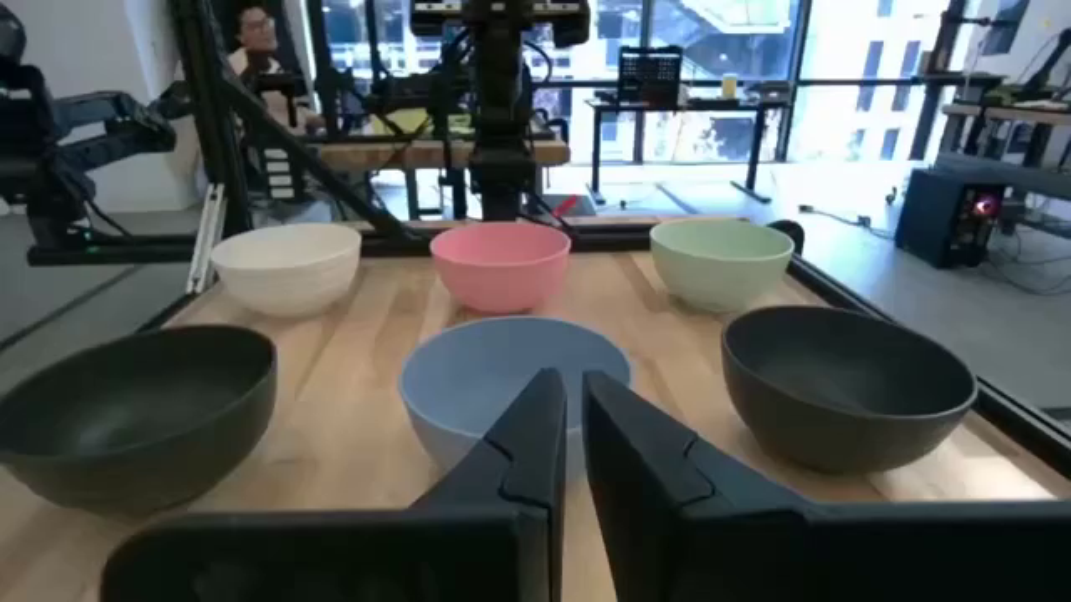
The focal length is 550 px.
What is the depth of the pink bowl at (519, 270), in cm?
56.3
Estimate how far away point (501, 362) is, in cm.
40.5
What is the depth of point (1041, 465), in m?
0.36
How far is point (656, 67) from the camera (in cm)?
416.0
